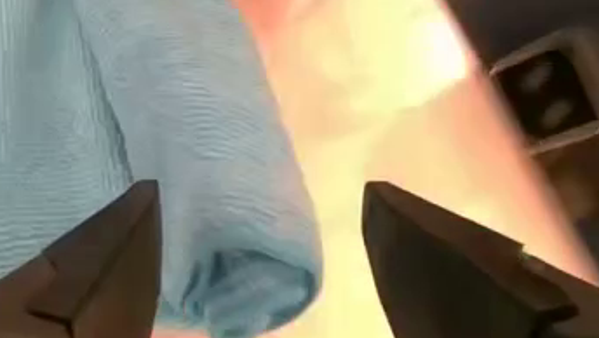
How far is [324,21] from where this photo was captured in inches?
9.69

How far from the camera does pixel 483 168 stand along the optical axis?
27.5 centimetres

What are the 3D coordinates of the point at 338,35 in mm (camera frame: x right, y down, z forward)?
(17, -59, 248)

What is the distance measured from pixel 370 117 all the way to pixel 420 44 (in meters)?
0.057

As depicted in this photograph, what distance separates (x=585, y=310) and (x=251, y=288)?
0.089 meters

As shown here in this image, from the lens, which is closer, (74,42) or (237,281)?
(237,281)

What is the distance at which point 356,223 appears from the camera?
0.224 meters

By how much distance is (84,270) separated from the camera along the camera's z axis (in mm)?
67

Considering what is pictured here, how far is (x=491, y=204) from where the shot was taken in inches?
10.64

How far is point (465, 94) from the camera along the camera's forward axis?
0.932ft

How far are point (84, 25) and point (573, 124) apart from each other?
217mm

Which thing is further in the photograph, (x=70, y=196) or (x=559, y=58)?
(x=559, y=58)

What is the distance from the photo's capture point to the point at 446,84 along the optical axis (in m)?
0.279

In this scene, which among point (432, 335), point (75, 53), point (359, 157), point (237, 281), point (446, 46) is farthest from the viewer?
point (446, 46)

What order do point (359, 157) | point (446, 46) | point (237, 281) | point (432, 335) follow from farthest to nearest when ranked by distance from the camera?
point (446, 46), point (359, 157), point (237, 281), point (432, 335)

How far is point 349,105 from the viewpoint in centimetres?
24.0

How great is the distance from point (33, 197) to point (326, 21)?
14.7 cm

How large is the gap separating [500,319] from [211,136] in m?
0.092

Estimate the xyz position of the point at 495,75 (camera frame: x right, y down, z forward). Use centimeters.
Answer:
(9.4, -4.6, 28.9)

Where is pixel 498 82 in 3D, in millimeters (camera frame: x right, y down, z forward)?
(96, -43, 289)

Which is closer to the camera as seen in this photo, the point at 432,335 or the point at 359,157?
the point at 432,335

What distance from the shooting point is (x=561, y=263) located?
0.928 feet

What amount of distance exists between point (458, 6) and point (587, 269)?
14.3cm
